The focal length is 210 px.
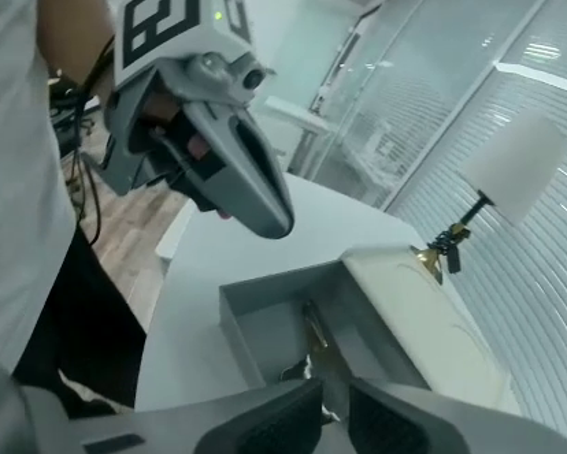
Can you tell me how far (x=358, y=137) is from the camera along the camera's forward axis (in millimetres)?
1241

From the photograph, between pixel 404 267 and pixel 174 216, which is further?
pixel 174 216

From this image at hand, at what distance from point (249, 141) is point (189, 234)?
0.499ft

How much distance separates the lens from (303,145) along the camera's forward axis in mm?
1831

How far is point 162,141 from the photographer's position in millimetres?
134

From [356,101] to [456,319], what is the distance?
152.6cm

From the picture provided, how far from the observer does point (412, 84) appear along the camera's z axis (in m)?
0.837

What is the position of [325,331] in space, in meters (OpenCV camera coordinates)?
(0.043, 0.115, 0.205)

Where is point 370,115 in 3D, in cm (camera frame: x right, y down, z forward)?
(49.5, -71.0, 116.2)

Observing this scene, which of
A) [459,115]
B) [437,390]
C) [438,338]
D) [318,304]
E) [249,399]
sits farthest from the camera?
[459,115]

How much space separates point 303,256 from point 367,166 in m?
0.942

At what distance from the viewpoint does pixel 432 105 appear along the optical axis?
681 millimetres

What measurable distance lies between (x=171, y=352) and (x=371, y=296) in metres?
0.190

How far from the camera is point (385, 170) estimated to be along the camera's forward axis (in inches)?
35.37

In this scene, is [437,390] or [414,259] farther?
[414,259]

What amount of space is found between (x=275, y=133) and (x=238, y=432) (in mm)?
855

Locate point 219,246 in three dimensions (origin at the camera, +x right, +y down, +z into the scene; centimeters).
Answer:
(-8.2, 2.4, 27.0)

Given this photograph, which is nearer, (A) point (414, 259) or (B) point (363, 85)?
(A) point (414, 259)

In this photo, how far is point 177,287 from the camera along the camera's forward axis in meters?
0.206

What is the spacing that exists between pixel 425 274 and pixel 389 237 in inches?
9.25

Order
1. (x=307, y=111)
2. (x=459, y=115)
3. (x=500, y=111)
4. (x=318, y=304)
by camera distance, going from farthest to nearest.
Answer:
(x=307, y=111) → (x=459, y=115) → (x=500, y=111) → (x=318, y=304)

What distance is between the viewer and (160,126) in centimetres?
12.9

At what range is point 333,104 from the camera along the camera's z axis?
64.55 inches
